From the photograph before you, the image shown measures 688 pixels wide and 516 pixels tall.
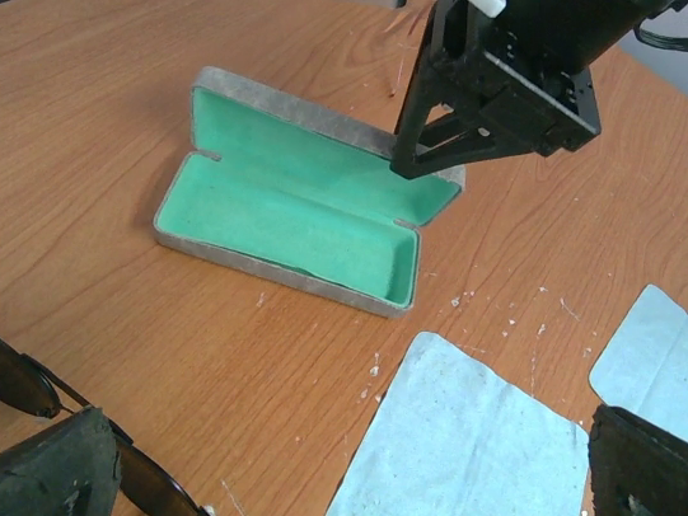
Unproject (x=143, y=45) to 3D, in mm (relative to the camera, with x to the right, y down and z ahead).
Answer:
(-152, -161, 372)

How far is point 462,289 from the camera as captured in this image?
35.0cm

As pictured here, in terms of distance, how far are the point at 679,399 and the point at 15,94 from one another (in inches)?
19.80

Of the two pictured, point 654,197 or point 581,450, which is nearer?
point 581,450

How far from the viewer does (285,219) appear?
327 millimetres

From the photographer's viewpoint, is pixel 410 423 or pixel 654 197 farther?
pixel 654 197

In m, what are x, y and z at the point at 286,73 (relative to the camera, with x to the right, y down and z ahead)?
(-0.047, -0.152, 0.407)

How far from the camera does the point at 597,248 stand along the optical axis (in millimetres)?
416

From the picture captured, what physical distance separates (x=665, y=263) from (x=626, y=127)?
17.4 cm

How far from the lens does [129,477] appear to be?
0.693ft

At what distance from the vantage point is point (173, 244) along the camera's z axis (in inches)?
11.45

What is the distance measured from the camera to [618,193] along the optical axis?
46.5 cm

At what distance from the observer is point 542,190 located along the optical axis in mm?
432

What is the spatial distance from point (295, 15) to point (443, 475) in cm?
39.5

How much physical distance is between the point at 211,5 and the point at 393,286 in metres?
0.29

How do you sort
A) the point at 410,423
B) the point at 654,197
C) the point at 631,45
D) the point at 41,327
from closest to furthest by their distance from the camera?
the point at 41,327 → the point at 410,423 → the point at 654,197 → the point at 631,45

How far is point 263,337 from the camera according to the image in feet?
0.94
